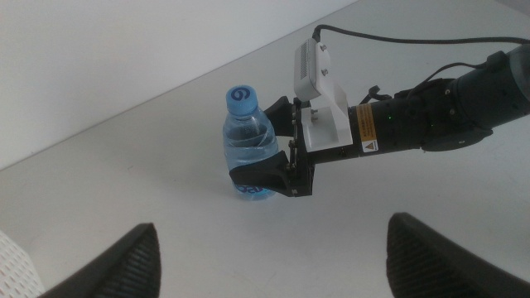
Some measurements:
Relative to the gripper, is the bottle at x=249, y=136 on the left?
Yes
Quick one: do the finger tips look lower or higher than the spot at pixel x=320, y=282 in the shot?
Higher
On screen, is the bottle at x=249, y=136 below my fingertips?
No
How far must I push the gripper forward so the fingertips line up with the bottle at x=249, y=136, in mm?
270 mm
